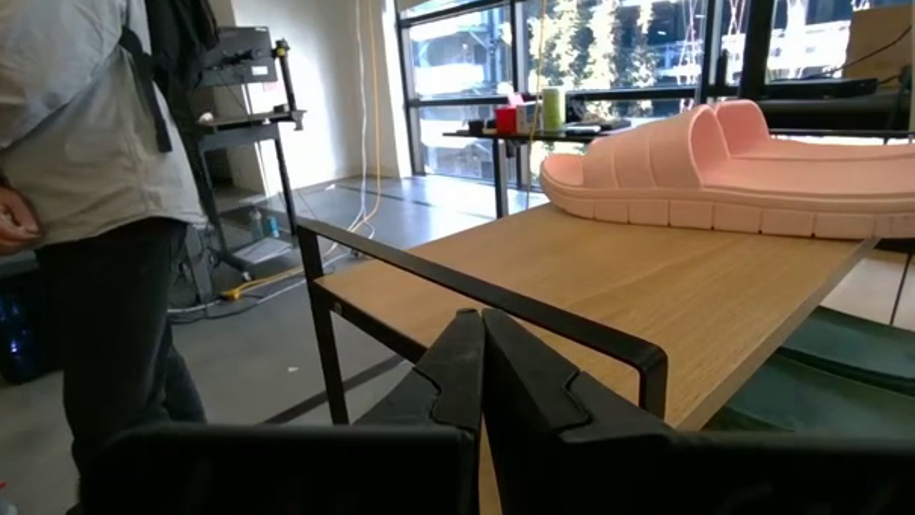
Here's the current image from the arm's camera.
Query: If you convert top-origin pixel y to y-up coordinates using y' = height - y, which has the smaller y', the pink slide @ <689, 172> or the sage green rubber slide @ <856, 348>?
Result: the sage green rubber slide
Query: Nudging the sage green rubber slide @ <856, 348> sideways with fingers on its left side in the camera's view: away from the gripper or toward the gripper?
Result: away from the gripper
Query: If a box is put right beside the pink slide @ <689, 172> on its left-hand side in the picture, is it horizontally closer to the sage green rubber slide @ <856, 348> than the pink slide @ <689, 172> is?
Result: no
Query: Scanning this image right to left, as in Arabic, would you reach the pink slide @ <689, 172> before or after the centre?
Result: before
